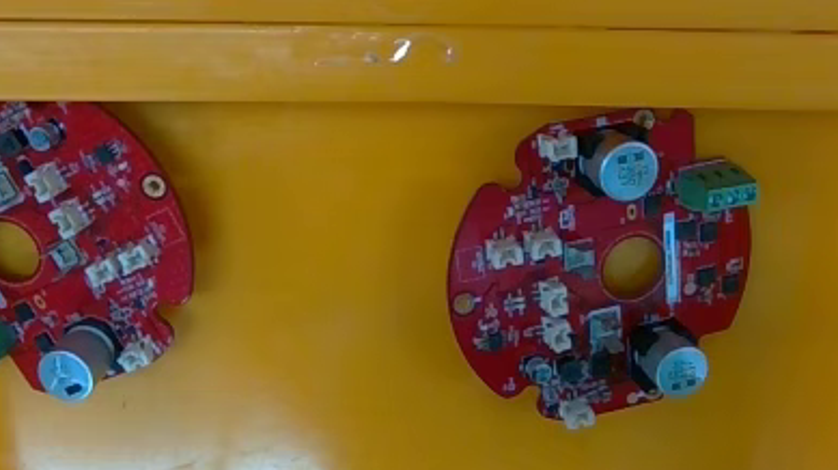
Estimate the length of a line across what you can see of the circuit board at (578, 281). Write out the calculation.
Physical size ≈ 8.6 cm
Edge pixels: (483, 380), (696, 160)
Size in the image = √((696 − 483)² + (380 − 160)²) = 306 px
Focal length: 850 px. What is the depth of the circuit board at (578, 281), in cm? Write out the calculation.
Depth = focal length × physical size / size in the image = 850 × 8.6 / 306 = 23.9 cm
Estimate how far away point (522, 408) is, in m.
0.264
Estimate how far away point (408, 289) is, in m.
0.249
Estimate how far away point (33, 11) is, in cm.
15.8
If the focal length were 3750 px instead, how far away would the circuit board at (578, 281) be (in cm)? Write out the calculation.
Depth = focal length × physical size / size in the image = 3750 × 8.6 / 306 = 105.4 cm
